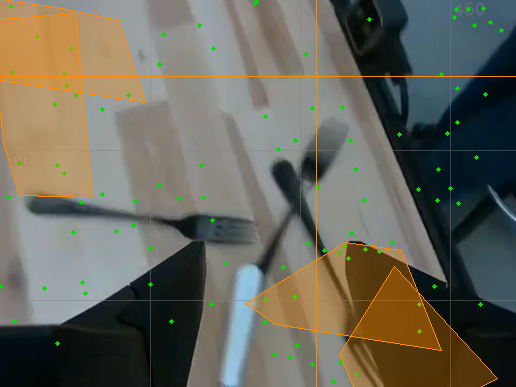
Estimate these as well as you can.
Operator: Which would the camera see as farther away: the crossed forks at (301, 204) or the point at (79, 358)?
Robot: the crossed forks at (301, 204)
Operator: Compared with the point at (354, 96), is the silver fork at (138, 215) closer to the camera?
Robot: yes
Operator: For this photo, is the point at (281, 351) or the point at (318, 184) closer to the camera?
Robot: the point at (281, 351)
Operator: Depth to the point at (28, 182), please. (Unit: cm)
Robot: 26.4cm
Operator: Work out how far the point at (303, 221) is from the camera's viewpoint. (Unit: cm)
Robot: 29.0cm
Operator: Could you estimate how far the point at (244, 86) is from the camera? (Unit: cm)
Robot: 31.6cm
